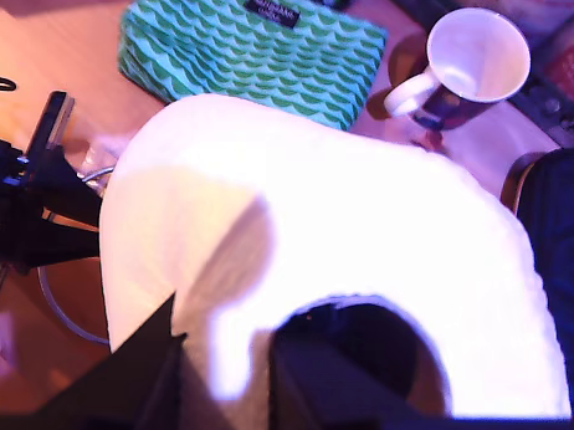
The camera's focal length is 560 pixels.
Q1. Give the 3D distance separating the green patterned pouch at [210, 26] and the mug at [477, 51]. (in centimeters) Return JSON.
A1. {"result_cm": 23.1}

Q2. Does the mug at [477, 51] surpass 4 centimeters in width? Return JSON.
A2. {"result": true}

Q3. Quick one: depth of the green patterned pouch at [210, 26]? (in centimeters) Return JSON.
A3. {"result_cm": 52.5}

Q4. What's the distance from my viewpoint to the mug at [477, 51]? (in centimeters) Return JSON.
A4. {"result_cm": 45.9}

